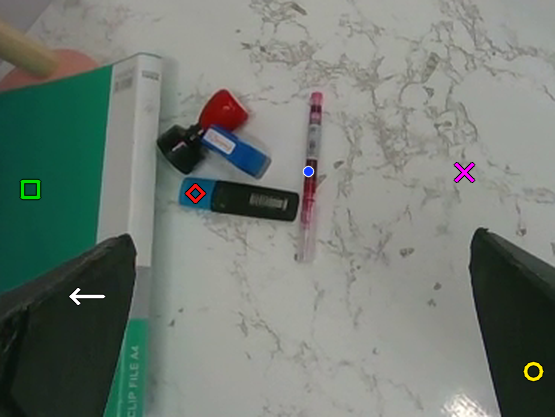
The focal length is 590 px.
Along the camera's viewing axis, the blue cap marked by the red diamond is 19.7 in out.
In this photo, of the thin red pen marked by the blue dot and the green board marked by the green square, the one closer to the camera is the thin red pen.
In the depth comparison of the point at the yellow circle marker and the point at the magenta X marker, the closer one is the point at the yellow circle marker.
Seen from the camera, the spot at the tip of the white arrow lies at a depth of 4.5 in.
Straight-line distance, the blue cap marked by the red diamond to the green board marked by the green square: 6.5 in.
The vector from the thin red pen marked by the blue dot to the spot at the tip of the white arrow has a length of 14.4 in.
